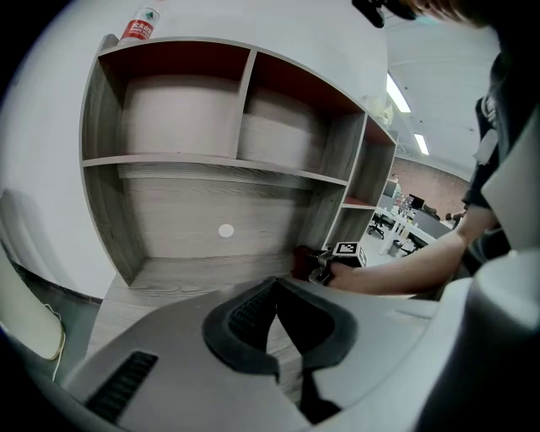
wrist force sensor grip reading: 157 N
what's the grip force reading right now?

157 N

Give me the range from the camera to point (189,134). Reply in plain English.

The depth of point (189,134) is 24.9 centimetres.

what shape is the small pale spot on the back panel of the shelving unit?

round

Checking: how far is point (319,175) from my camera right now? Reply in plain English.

Along the camera's viewing axis, point (319,175) is 27.9 centimetres out.

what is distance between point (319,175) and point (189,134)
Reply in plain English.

Going straight from point (319,175) to point (189,134) covers 33.1 centimetres.

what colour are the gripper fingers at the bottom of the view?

black

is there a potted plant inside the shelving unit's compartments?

No, there's no potted plant in the compartments.

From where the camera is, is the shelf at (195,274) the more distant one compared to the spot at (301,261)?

no

